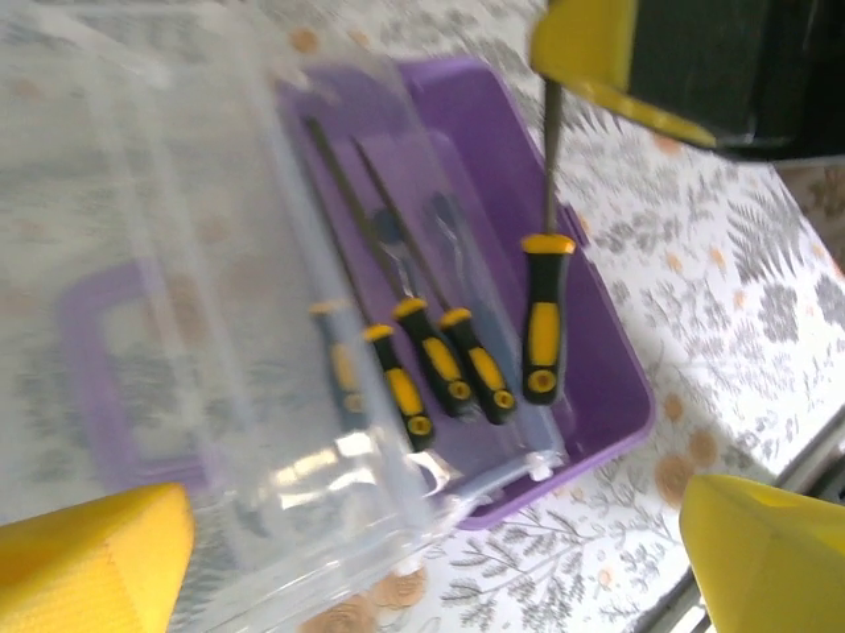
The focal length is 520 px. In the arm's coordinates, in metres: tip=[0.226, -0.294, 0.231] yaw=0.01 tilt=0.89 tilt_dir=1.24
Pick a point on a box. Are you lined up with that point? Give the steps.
Box: at (594, 383)
Going straight down, the gripper lands at: (287, 513)
Error right in the picture ≈ 0.183 m
Error up in the picture ≈ 0.077 m
Picture right, in the arm's axes = (cos(yaw), sin(yaw)) = (cos(0.01), sin(0.01)) = (1.000, 0.010)
Picture up, in the arm's axes = (-sin(yaw), cos(yaw)) = (-0.010, 1.000)
Move = error right · picture right + error up · picture up = 0.183 · (1.000, 0.010) + 0.077 · (-0.010, 1.000) = (0.182, 0.079) m
Goal = tip + move = (0.226, -0.294) + (0.182, 0.079) = (0.408, -0.215) m
Length of the move = √(0.182² + 0.079²) = 0.198 m
Lined up (within 0.02 m)? 0.198 ≥ 0.02, so no
